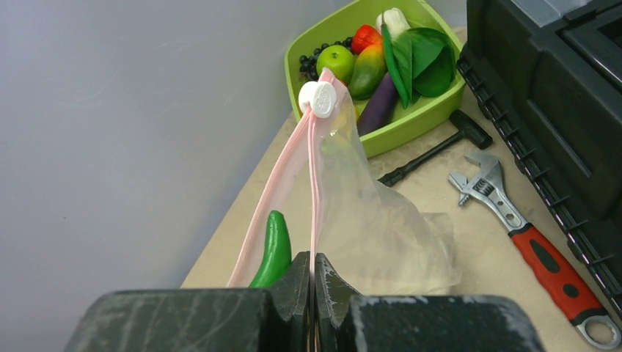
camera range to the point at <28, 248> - 436 mm
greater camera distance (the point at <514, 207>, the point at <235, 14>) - the point at <235, 14>
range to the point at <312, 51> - 697 mm
